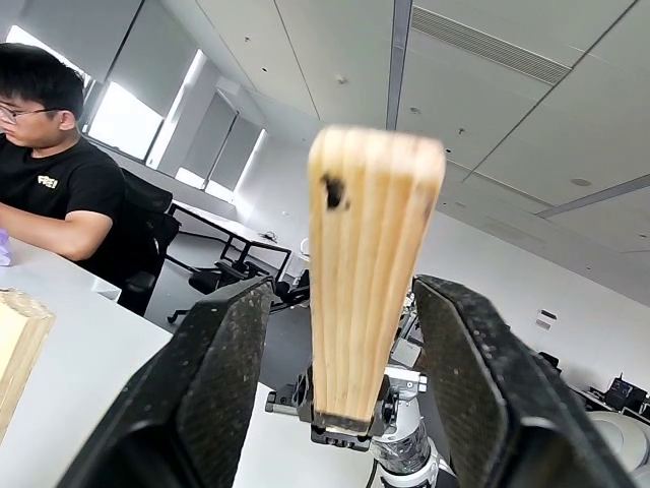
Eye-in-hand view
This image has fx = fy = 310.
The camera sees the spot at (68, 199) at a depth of 90.4 cm.
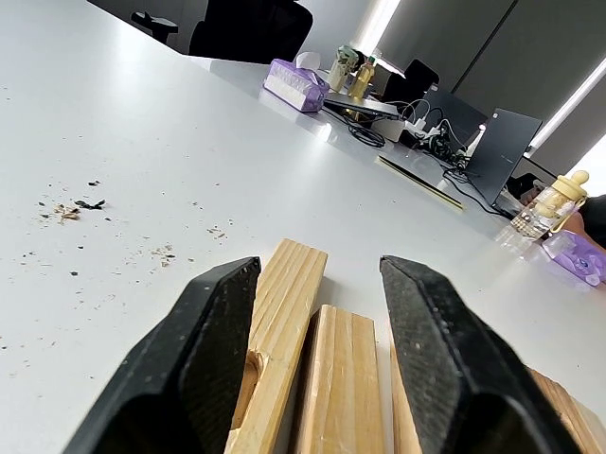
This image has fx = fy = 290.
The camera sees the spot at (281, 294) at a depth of 15.3 cm.
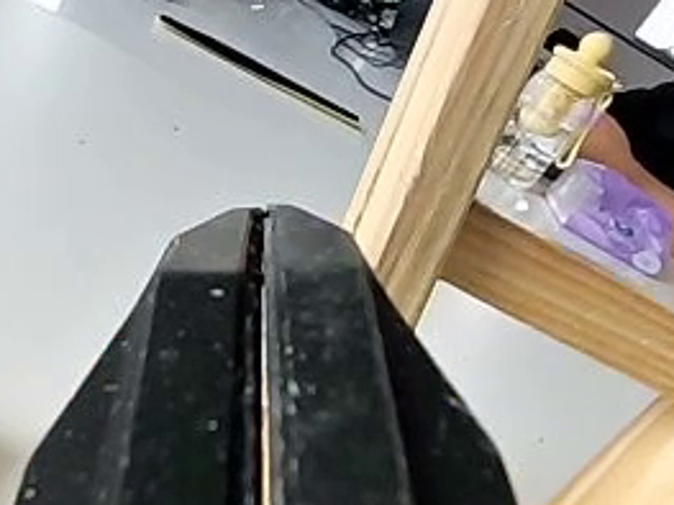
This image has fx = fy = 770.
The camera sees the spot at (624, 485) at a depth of 25.6 cm.
